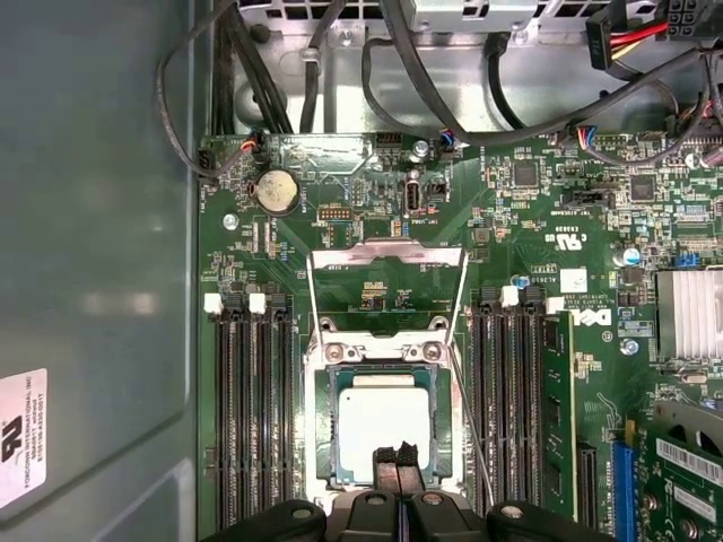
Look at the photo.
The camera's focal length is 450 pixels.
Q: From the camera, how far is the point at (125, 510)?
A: approx. 15.8cm
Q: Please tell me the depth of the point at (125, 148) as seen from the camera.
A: approx. 16.1cm
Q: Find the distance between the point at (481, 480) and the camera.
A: approx. 21.4cm
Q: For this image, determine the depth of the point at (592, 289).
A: approx. 21.9cm
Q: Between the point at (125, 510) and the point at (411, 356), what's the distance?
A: approx. 13.0cm
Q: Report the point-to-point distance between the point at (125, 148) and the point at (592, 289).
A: approx. 21.4cm
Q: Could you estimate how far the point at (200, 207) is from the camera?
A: approx. 22.2cm
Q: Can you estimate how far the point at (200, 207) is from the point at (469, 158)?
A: approx. 13.6cm
